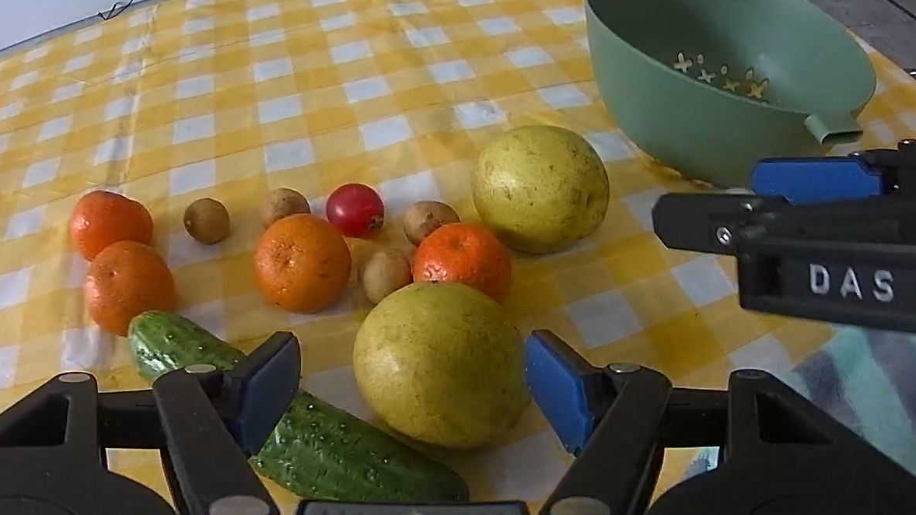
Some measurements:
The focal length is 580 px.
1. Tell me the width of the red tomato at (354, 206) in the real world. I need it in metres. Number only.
0.030
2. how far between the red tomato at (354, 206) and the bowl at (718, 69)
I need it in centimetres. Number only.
30.7
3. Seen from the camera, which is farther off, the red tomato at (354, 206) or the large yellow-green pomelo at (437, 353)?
red tomato
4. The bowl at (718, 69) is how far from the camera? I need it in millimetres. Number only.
401
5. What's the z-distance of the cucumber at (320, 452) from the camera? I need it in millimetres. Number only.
188
